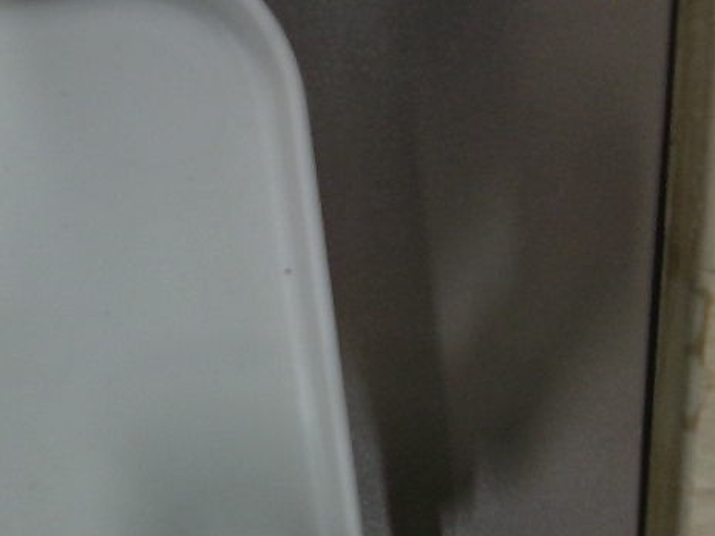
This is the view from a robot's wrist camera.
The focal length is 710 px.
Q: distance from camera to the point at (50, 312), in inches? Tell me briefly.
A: From the viewpoint of this photo, the point at (50, 312) is 5.6 inches away.
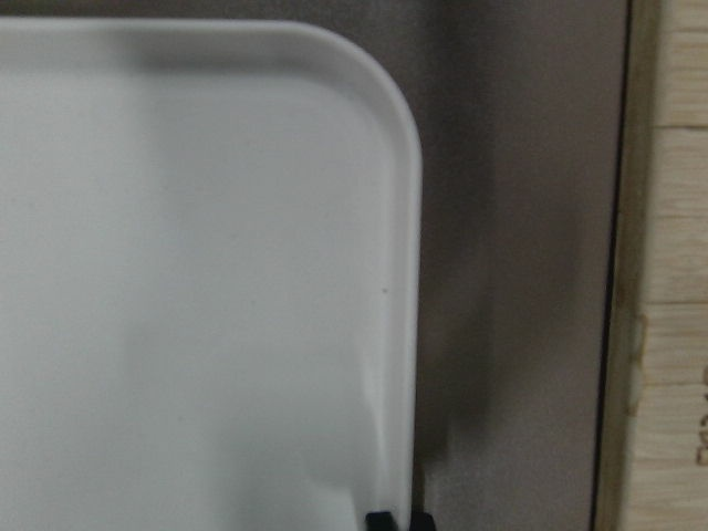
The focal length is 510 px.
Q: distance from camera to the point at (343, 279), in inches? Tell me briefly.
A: From the viewpoint of this photo, the point at (343, 279) is 5.7 inches away.
